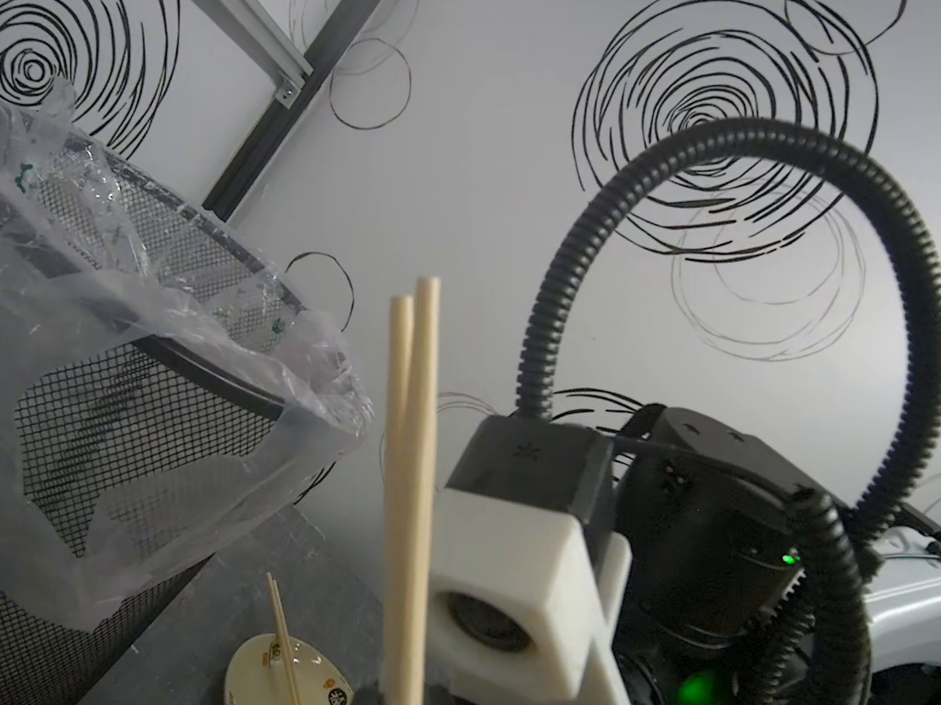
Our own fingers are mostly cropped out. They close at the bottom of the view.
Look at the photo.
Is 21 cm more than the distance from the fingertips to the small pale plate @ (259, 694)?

No

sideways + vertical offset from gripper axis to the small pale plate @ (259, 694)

Left: 11.5 cm, then down: 34.9 cm

